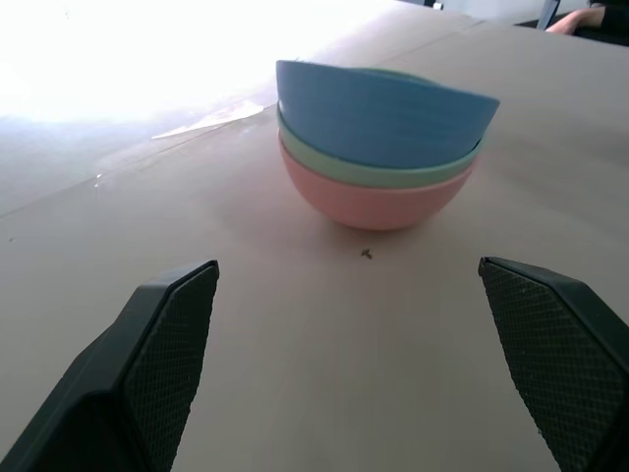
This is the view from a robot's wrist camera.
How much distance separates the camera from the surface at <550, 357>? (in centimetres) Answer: 7.3 cm
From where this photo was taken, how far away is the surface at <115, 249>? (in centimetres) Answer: 25.6 cm
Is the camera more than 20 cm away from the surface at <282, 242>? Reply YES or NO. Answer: YES
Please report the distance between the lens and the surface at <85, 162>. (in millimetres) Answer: 337 mm
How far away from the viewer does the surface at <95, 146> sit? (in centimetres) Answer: 35.8 cm
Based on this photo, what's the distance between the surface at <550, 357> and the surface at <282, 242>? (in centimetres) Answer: 19.4 cm
